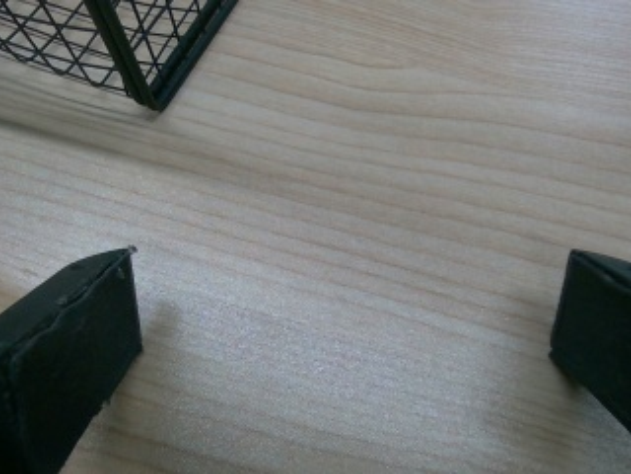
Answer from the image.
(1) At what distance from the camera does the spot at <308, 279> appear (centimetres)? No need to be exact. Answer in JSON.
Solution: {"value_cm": 10}
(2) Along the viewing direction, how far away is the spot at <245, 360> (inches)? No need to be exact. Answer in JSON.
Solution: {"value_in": 4}
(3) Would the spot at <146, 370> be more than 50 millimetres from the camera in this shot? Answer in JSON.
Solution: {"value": true}
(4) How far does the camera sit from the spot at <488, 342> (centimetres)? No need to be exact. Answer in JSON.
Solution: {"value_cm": 10}
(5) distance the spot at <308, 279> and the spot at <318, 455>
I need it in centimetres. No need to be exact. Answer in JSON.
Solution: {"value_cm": 4}
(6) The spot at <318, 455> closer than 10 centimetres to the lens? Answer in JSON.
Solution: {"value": true}
